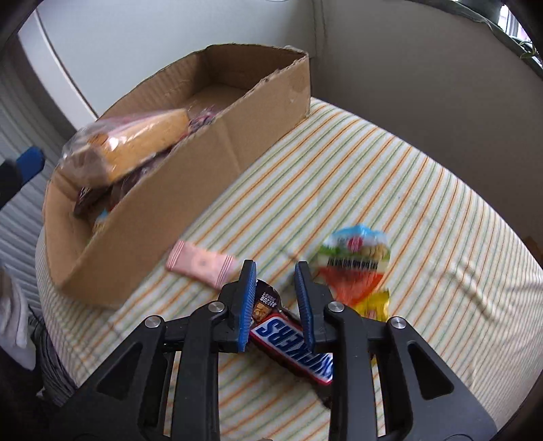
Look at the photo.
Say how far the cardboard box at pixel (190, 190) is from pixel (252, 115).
2.4 inches.
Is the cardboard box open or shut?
Open
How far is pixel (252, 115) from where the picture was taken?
4.7 inches.
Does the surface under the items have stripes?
Yes, it does.
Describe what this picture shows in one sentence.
Black gripper fingers are over a dark packaged item on a striped surface, with other small colourful items nearby and a cardboard box holding packages at the left.
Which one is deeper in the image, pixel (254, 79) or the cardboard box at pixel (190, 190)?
Pixel (254, 79).
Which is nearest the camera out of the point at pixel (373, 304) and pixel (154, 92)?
The point at pixel (373, 304).
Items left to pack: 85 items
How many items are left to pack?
85 items
